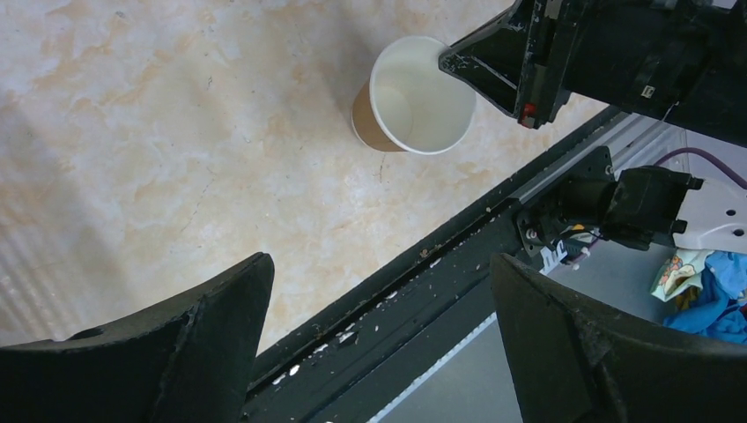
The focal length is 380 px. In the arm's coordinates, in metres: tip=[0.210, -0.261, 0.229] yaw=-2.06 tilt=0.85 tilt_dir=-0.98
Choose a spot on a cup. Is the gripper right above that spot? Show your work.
Cup: pixel (413, 105)
Going straight down, the gripper lands at: (264, 202)
Gap right in the picture ≈ 0.130 m
Gap up in the picture ≈ 0.087 m
Picture right, in the arm's axes = (cos(yaw), sin(yaw)) = (cos(-2.06), sin(-2.06)) = (-0.470, -0.883)
Picture up, in the arm's axes = (-sin(yaw), cos(yaw)) = (0.883, -0.470)
Move = gap right × picture right + gap up × picture up = 0.130 × (-0.470, -0.883) + 0.087 × (0.883, -0.470) = (0.016, -0.156) m
Target = tip + move = (0.210, -0.261) + (0.016, -0.156) = (0.226, -0.417) m
Distance to move = √(0.016² + (-0.156)²) = 0.157 m
Lined up (within 0.02 m)? 0.157 ≥ 0.02, so no
